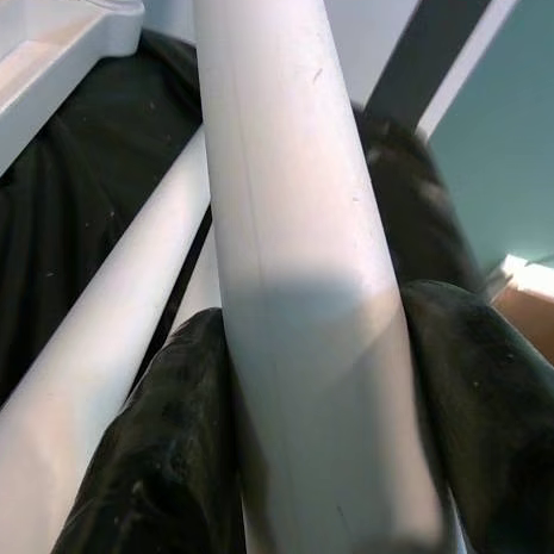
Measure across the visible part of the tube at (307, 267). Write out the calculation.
Real size ≈ 3.0 cm
Endpoints: (220, 277), (388, 259)
Size in the image = √((388 − 220)² + (277 − 259)²) = 169 px
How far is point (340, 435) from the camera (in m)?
0.07
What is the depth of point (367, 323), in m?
0.08
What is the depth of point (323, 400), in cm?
7.2
